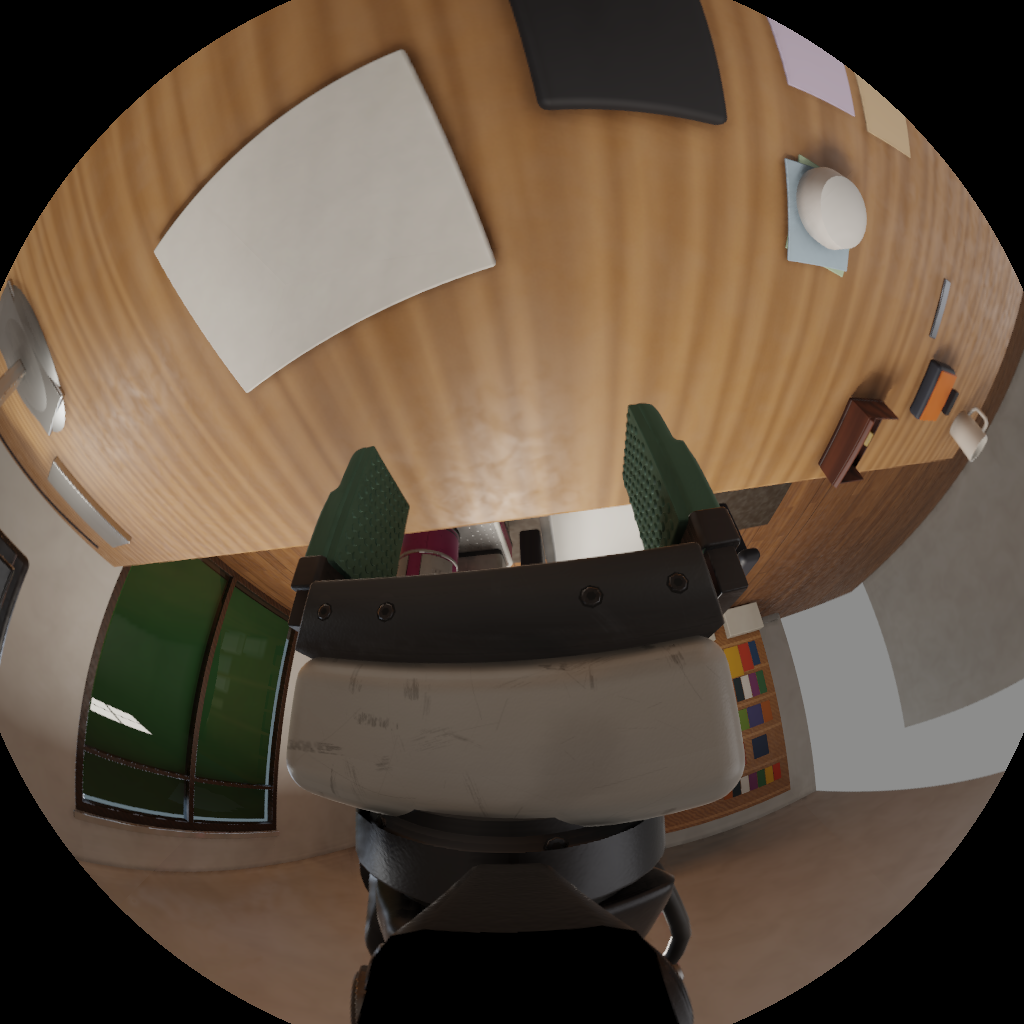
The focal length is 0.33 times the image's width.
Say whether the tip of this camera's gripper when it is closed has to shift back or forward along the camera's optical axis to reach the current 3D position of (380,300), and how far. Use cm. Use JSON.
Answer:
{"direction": "forward", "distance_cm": 10.0}

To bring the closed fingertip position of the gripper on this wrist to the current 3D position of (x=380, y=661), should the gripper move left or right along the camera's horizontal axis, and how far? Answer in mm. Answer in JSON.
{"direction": "left", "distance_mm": 25}

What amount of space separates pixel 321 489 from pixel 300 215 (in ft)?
1.164

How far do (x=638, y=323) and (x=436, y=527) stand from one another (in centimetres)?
38.6

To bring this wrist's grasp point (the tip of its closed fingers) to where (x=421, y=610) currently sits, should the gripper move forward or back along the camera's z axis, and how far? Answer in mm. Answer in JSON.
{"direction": "back", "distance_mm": 63}

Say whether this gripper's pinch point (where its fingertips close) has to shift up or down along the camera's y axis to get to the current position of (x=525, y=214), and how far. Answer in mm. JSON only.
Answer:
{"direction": "up", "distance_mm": 212}

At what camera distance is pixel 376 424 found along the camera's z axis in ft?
1.143

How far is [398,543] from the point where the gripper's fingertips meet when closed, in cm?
5.5

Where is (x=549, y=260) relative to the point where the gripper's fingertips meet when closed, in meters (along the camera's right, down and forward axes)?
(0.034, -0.187, 0.092)

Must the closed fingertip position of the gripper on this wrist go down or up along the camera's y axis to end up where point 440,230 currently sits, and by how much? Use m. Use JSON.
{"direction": "up", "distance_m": 0.193}

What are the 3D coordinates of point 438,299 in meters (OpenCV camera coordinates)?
(-0.064, -0.184, 0.246)

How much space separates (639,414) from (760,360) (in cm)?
32.3

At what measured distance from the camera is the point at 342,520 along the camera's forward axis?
0.321 feet

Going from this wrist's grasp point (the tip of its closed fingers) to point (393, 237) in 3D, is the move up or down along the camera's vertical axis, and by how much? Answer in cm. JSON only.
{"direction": "up", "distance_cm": 19.2}

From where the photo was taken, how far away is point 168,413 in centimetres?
28.3

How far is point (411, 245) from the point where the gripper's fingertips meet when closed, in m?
0.211

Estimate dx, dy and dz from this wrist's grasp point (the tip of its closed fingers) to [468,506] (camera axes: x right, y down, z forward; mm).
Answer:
(-57, 13, 334)

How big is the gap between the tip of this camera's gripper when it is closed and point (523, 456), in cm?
27.0

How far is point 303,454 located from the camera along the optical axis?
373 millimetres

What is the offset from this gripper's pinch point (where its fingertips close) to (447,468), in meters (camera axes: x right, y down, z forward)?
(-0.076, -0.033, 0.277)
